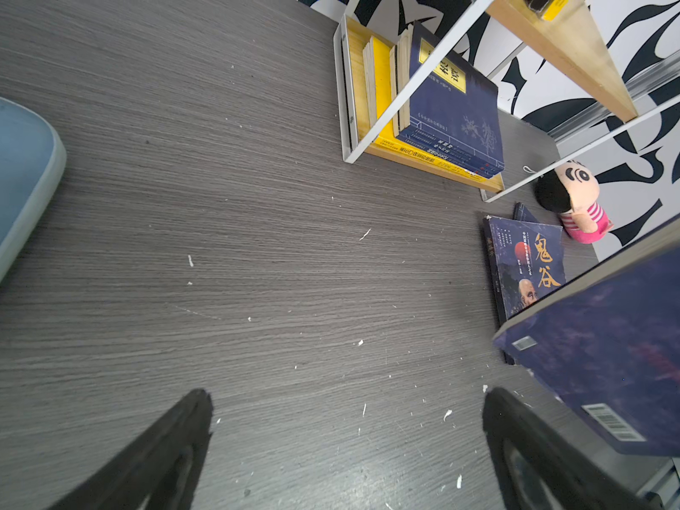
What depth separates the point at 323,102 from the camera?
370 mm

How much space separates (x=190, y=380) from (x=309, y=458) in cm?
11.6

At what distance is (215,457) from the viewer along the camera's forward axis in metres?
0.217

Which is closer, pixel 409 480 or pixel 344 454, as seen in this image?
pixel 344 454

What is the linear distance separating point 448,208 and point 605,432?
0.294m

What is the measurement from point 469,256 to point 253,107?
35.3cm

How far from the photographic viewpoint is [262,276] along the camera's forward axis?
0.268 m

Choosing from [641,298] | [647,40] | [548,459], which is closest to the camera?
[548,459]

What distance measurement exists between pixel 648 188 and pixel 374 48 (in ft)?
2.452

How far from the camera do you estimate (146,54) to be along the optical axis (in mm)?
271

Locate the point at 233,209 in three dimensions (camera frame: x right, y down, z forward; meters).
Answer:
(-0.101, -0.042, 0.273)

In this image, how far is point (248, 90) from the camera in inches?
12.51

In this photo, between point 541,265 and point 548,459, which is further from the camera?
point 541,265

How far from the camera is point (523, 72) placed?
1.993 ft

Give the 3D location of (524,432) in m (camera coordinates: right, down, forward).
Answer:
(0.048, 0.043, 0.075)

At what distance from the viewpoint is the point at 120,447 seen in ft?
0.637

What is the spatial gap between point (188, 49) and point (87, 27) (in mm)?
81

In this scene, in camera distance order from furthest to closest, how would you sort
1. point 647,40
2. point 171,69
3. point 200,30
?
point 647,40
point 200,30
point 171,69

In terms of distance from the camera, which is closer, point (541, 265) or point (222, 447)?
point (222, 447)

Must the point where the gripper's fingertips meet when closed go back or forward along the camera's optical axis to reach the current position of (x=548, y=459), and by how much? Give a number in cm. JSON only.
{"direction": "back", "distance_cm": 2.9}

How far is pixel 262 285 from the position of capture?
267mm

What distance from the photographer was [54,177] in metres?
0.192

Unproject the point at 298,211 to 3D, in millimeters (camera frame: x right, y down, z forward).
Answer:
(-43, -45, 307)

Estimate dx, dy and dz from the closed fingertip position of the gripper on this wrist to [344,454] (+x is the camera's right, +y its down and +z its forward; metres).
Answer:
(0.003, 0.119, 0.166)

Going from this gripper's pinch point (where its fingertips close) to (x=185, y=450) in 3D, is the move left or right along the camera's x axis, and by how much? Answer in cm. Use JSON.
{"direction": "left", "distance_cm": 4.6}

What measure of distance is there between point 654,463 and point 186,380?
31.31 inches

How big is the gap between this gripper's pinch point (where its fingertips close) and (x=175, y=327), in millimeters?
182
